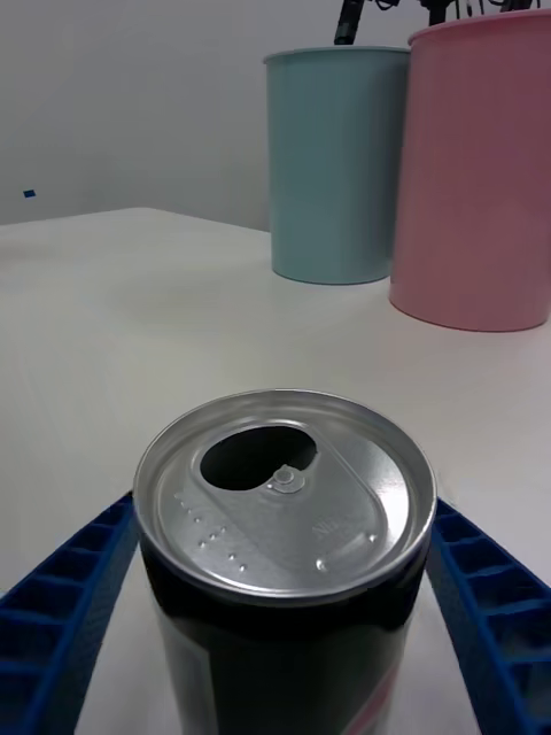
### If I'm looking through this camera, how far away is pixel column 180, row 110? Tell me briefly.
From where the picture was taken, pixel column 180, row 110 is about 1.547 meters away.

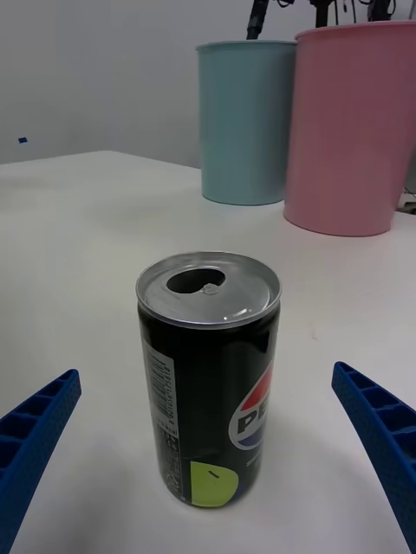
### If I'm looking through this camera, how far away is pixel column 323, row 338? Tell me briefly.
From where the picture was taken, pixel column 323, row 338 is about 0.256 meters away.

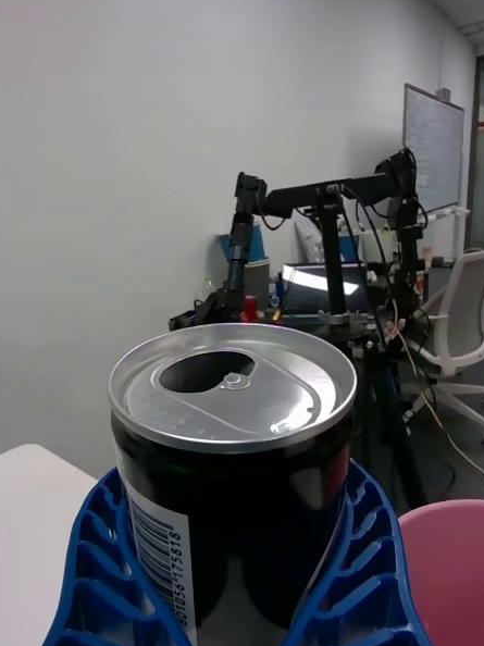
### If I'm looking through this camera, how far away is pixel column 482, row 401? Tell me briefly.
From where the picture was taken, pixel column 482, row 401 is about 2.493 meters away.

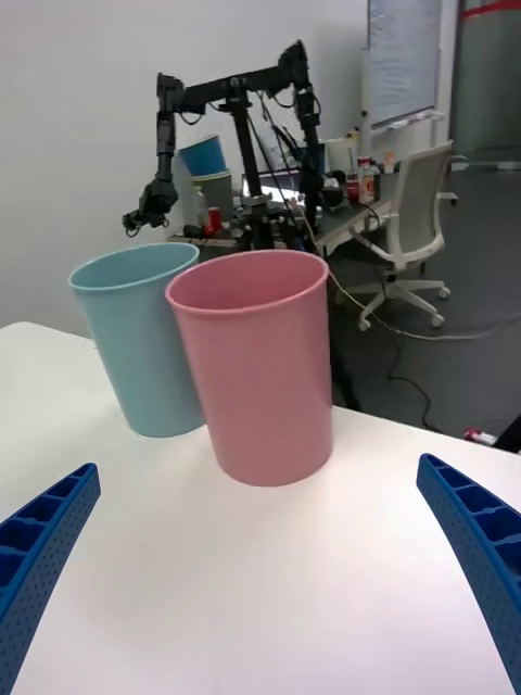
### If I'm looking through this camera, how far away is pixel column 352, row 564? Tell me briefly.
From where the picture was taken, pixel column 352, row 564 is about 0.384 meters away.

